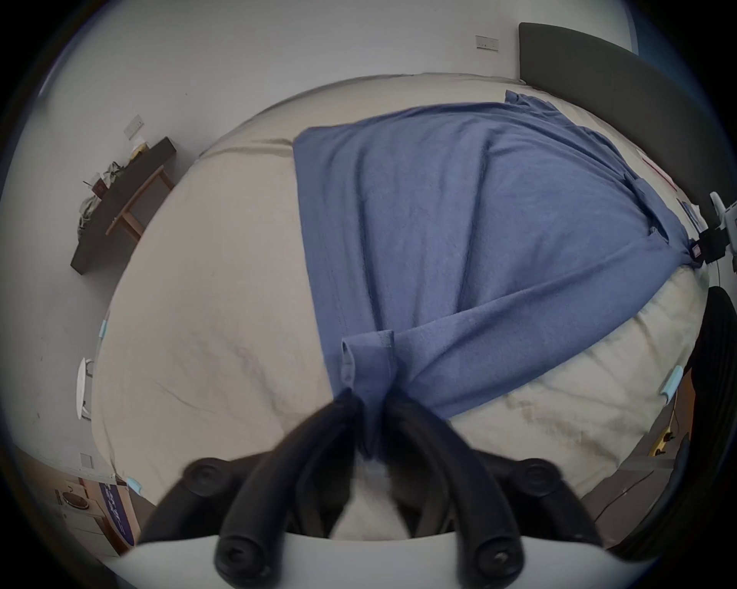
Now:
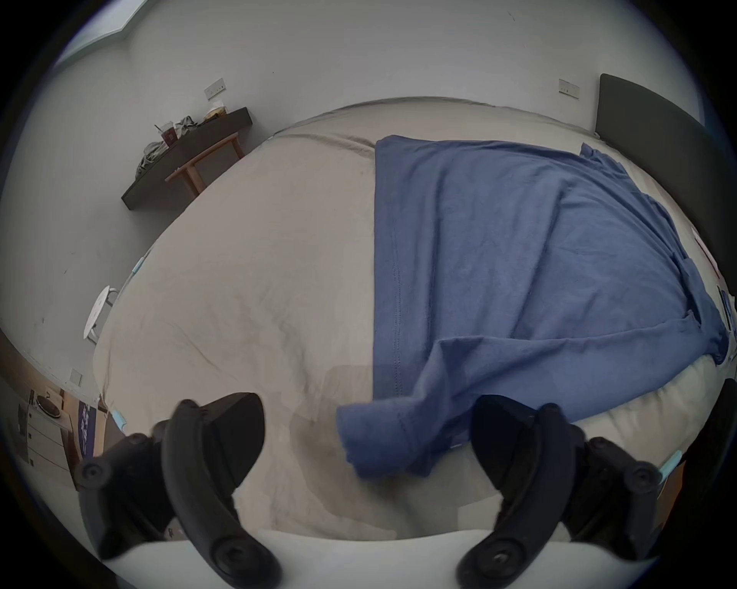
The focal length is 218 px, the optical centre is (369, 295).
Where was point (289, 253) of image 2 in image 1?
[228, 277]
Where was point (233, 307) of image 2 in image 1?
[192, 345]
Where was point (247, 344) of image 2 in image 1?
[212, 378]
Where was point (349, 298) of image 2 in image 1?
[290, 307]
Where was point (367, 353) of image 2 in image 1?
[319, 356]
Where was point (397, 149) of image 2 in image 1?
[315, 141]
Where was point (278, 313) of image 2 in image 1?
[231, 339]
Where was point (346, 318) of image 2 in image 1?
[291, 327]
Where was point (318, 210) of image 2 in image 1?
[247, 225]
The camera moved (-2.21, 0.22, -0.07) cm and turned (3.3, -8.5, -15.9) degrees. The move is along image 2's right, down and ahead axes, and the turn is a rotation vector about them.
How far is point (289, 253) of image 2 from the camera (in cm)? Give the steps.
In image 1: (228, 277)
Lens distortion: too large to triangulate
Estimated depth ≈ 21.5 cm
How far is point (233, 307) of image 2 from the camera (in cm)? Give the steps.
In image 1: (192, 345)
Lens distortion: too large to triangulate
Estimated depth ≈ 18.6 cm
